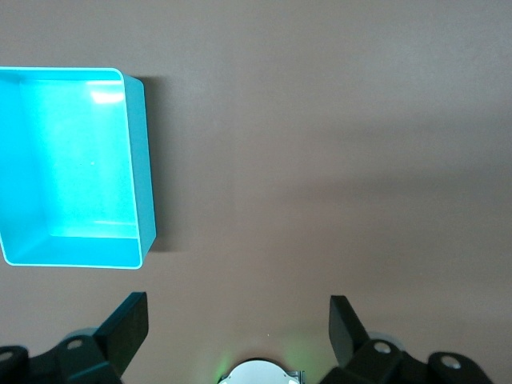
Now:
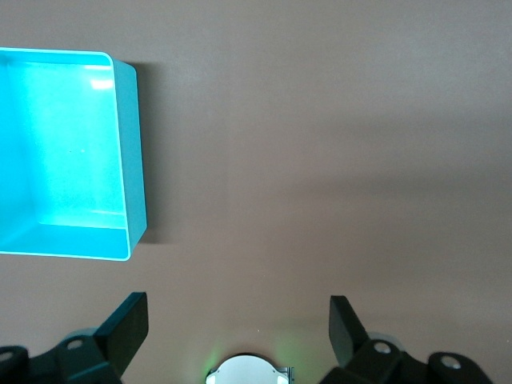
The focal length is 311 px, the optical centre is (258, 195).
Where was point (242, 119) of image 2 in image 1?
[246, 128]
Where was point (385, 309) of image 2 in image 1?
[392, 309]
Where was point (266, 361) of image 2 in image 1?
[277, 365]
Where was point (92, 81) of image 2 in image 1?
[102, 95]
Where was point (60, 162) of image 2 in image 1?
[71, 175]
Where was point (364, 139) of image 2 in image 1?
[365, 143]
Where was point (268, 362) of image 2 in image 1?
[279, 367]
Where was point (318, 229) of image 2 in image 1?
[324, 232]
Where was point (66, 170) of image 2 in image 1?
[77, 183]
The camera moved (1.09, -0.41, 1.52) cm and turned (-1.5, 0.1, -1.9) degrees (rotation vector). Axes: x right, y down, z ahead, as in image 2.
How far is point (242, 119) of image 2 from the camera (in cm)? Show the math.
In image 1: (246, 128)
Lens distortion: small
Without the rotation = (246, 128) rotated by (1.5, -0.1, 1.9) degrees = (248, 119)
Shift in x = 248 − 242 = 6 px, too small to triangulate
Depth ≈ 53.9 cm
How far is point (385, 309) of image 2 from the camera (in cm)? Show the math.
In image 1: (392, 309)
Lens distortion: small
Without the rotation = (392, 309) rotated by (1.5, -0.1, 1.9) degrees = (386, 304)
Shift in y = 304 − 309 = -5 px, too small to triangulate
Depth ≈ 65.0 cm
